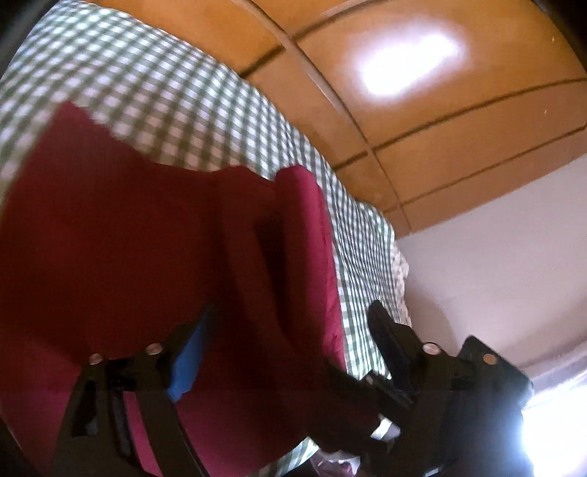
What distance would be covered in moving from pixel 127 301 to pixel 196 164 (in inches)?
6.17

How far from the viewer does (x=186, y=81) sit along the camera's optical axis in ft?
0.747

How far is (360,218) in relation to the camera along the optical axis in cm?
69.4

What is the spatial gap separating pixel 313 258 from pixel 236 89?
34.5cm

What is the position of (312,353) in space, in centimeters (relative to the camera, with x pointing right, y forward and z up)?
(1.4, 14.2, -7.4)

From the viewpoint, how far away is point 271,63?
1.117 ft

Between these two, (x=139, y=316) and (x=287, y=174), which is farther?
(x=287, y=174)

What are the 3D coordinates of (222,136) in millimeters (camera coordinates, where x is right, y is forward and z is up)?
(-90, 262, 144)

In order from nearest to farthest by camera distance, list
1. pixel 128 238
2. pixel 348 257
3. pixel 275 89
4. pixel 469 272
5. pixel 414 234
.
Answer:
pixel 128 238 → pixel 275 89 → pixel 348 257 → pixel 469 272 → pixel 414 234

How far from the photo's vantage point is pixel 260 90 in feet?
1.305

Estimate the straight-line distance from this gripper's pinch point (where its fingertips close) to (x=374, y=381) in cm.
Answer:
9.2

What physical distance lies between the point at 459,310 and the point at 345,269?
3.025 feet

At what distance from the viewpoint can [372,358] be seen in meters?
0.417

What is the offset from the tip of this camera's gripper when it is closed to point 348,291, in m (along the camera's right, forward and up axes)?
(0.111, 0.291, -0.052)

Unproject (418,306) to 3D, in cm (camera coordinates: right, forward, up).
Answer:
(67.8, 103.9, -32.6)

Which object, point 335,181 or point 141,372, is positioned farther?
point 335,181

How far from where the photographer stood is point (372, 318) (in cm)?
10.5

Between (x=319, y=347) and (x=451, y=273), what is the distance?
1.180 meters

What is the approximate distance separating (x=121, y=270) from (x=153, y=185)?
7.8 centimetres

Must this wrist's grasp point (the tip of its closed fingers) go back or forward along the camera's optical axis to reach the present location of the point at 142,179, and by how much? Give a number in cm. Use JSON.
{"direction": "forward", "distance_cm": 2.3}

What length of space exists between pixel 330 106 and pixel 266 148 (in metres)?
0.242

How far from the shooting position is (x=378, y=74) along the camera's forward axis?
1.204 feet

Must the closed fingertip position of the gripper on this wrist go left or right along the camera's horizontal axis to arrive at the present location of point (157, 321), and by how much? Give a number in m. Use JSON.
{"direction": "left", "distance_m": 0.091}

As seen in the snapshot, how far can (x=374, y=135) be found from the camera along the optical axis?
54.5 cm

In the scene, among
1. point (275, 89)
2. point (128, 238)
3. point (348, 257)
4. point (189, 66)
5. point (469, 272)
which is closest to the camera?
point (128, 238)

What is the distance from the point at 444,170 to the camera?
2.222 feet

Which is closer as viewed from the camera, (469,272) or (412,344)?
(412,344)
